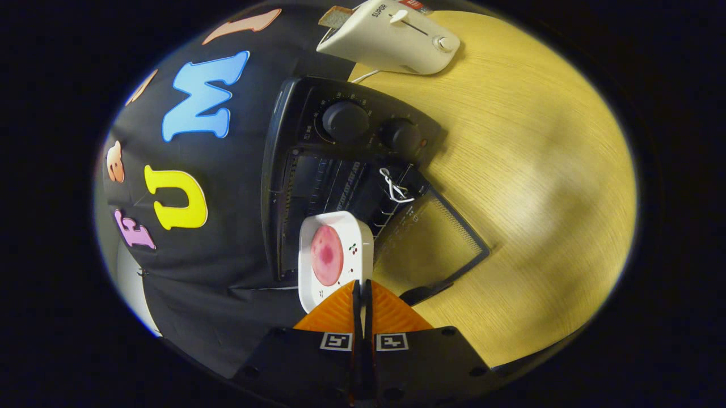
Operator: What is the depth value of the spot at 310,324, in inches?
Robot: 3.1 inches
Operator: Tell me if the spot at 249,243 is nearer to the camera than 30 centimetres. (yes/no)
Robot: no
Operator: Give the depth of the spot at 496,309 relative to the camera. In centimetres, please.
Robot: 13.8 centimetres
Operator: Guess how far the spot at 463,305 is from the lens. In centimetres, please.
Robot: 18.4 centimetres
